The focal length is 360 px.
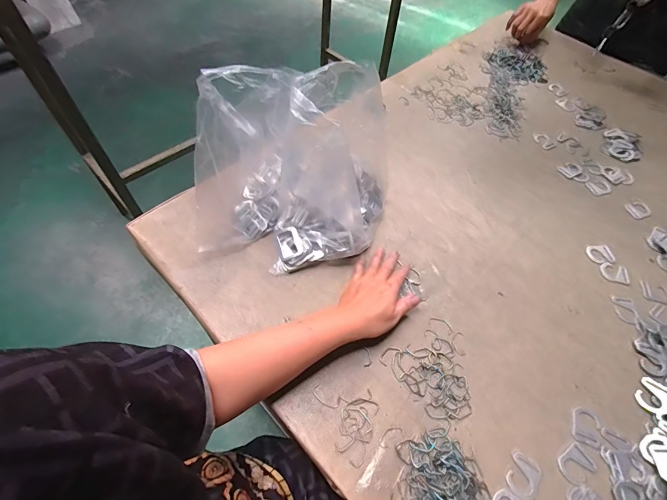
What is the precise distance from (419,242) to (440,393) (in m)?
0.238

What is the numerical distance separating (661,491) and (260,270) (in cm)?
56.6

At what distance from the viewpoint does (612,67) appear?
3.152 feet

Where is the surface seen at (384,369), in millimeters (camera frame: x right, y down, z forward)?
(69, 160, 478)

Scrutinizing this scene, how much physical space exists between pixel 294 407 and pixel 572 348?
15.69 inches

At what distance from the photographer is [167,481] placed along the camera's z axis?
8.88 inches

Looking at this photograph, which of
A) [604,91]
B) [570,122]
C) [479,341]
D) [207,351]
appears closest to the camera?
[207,351]

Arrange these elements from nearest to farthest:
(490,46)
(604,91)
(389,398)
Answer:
(389,398)
(604,91)
(490,46)

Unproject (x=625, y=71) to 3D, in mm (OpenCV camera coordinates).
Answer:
(777, -475, 949)

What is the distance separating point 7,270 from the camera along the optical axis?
149.5cm

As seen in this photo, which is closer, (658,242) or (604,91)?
(658,242)

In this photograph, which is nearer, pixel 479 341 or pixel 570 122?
pixel 479 341

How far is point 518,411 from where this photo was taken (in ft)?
1.515

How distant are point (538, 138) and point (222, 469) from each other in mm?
845

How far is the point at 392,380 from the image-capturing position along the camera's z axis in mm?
470

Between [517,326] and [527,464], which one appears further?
[517,326]

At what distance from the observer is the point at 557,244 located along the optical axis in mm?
610

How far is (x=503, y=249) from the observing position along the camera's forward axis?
0.596 meters

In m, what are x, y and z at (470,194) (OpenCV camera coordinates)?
(0.254, -0.104, 0.664)

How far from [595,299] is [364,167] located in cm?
41.9

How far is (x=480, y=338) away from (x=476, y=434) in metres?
0.127

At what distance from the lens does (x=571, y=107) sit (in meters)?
0.850

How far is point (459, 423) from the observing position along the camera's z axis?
44.8cm
